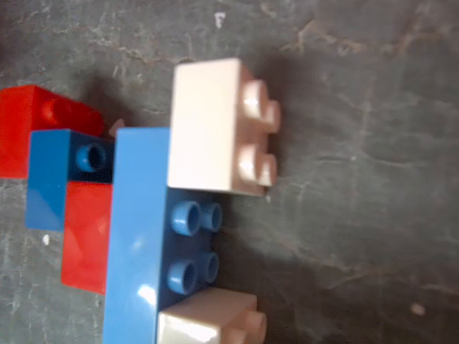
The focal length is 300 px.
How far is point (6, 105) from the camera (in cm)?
11.8
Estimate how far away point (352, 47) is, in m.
0.096
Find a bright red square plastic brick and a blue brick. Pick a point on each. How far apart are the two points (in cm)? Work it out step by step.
Bright red square plastic brick: pixel (82, 262), depth ~ 10.2 cm
Blue brick: pixel (151, 253), depth ~ 8.6 cm
Offset in the image plane ~ 2.8 cm
Depth offset = 10.2 - 8.6 = 1.6 cm
Straight-line distance = sqrt(offset in the image plane**2 + depth offset**2) = sqrt(2.8**2 + 1.6**2) = 3.2 cm
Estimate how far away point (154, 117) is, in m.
0.124
